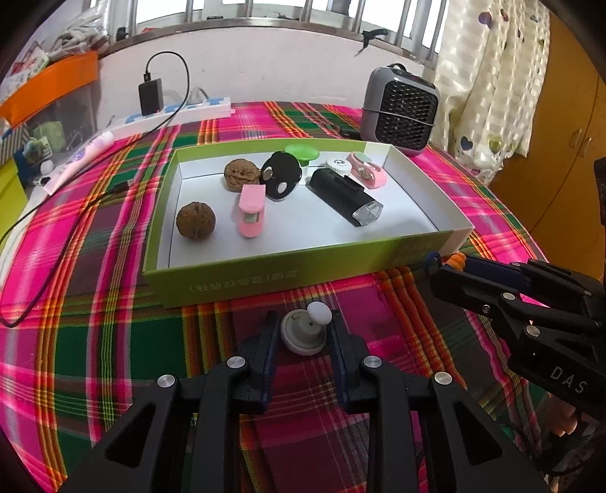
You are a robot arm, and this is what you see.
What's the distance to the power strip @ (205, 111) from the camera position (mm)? I'd say 319 millimetres.
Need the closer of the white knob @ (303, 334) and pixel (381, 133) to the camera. The white knob @ (303, 334) is nearer.
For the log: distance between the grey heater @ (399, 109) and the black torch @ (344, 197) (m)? Somewhere around 0.199 metres.
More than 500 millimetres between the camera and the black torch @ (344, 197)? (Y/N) N.
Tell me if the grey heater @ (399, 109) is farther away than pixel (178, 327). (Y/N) Y.
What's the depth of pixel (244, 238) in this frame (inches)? It's 6.4 inches away.
